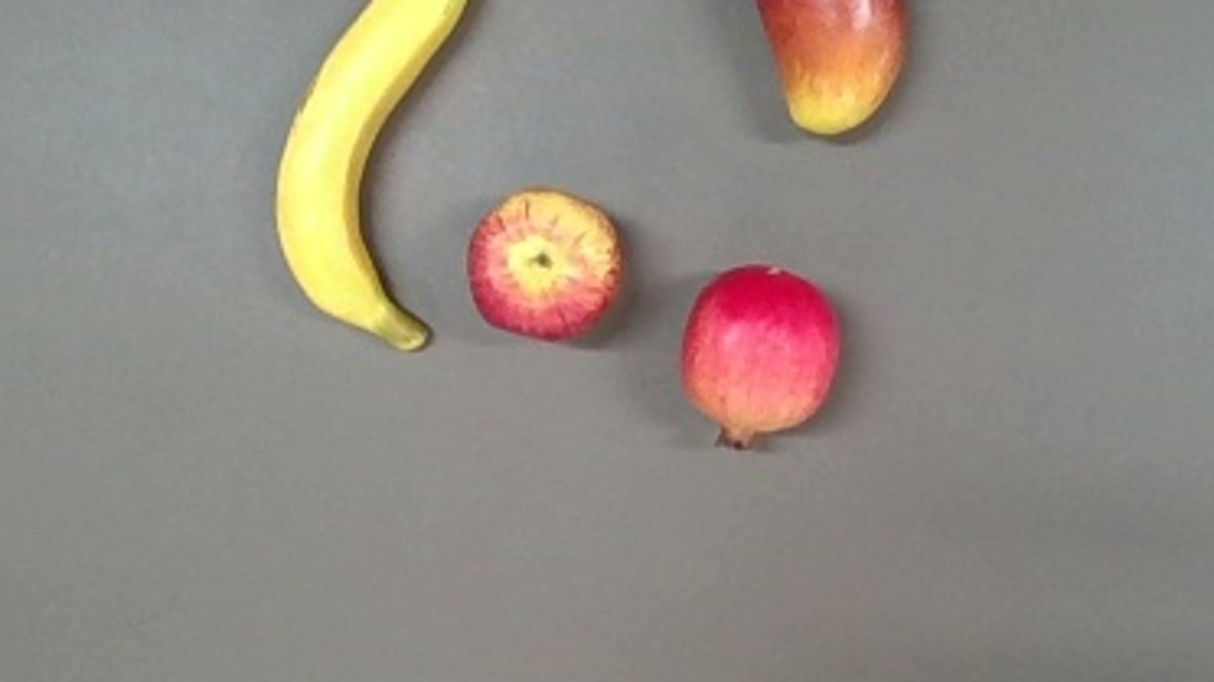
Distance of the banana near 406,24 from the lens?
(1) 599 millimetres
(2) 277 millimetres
(1)
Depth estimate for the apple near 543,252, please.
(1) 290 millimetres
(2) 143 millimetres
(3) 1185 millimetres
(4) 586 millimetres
(4)
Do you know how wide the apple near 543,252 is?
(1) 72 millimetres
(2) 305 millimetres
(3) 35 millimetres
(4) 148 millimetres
(1)
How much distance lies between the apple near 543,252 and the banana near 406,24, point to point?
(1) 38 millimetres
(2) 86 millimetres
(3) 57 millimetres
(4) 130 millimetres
(4)
